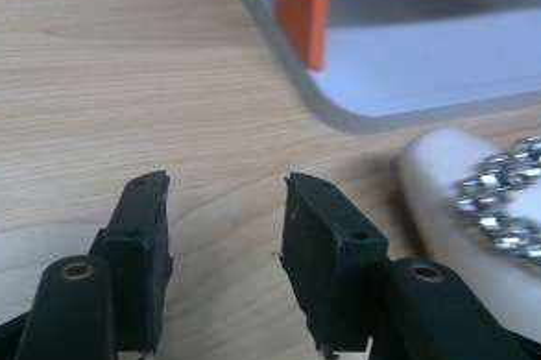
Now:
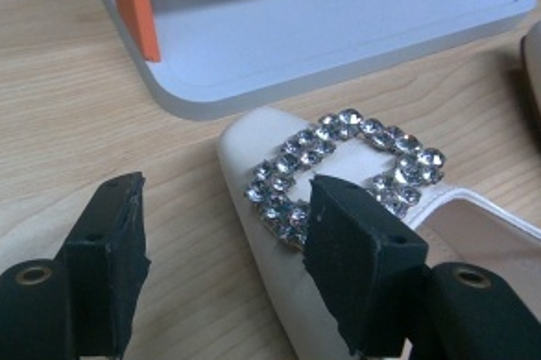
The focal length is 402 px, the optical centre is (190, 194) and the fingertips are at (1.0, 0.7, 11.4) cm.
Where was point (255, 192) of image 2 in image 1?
[468, 205]
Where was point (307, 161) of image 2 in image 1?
[514, 182]
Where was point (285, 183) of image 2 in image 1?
[501, 199]
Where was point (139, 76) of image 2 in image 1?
[292, 84]
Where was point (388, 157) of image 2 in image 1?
out of view
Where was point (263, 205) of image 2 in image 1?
[478, 217]
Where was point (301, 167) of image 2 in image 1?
[511, 186]
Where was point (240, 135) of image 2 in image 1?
[430, 150]
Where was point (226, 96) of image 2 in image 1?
[387, 114]
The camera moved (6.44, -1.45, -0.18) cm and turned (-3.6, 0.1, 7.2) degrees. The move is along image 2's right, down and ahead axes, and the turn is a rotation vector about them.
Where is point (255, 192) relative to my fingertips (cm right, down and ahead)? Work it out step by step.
In image 1: (468, 205)
Lens distortion: small
Corrected for the turn = (468, 205) rotated by (3.6, -0.1, -7.2) degrees = (465, 145)
Shift in x = 465 − 255 = 210 px
Pixels from centre = 465 − 190 = 275 px
Depth = (focal length × move right − pixels from centre × move ahead) ÷ shift = (402 × 6.44 − 275 × (-0.18)) ÷ 210 = (2588.88 − (-49.5)) ÷ 210 = 2638.38 ÷ 210 = 12.6 cm
Right of the camera = (x − centre x) × depth ÷ focal length = (255 − 190) × 12.6 ÷ 402 = 2.0 cm
Down from the camera = (y − centre y) × depth ÷ focal length = (192 − 194) × 12.6 ÷ 402 = -0.1 cm
From the fingertips = (right, down, depth) − fingertips = (2.0, -0.1, 12.6) − (1.0, 0.7, 11.4) = (1.0, -0.8, 1.2) cm
Would closing now pinch that exact spot? maybe
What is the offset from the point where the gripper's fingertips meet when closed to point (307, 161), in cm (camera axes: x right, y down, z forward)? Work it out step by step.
In image 1: (514, 182)
Lens distortion: small
Corrected for the turn = (514, 182) rotated by (3.6, -0.1, -7.2) degrees = (509, 116)
Shift in x = 509 − 307 = 202 px
Pixels from centre = 509 − 190 = 319 px
Depth = (focal length × move right − pixels from centre × move ahead) ÷ shift = (402 × 6.44 − 319 × (-0.18)) ÷ 202 = (2588.88 − (-57.42)) ÷ 202 = 2646.3 ÷ 202 = 13.1 cm
Right of the camera = (x − centre x) × depth ÷ focal length = (307 − 190) × 13.1 ÷ 402 = 3.8 cm
Down from the camera = (y − centre y) × depth ÷ focal length = (161 − 194) × 13.1 ÷ 402 = -1.1 cm
From the fingertips = (right, down, depth) − fingertips = (3.8, -1.1, 13.1) − (1.0, 0.7, 11.4) = (2.8, -1.8, 1.7) cm
Would closing now pinch that exact spot? no
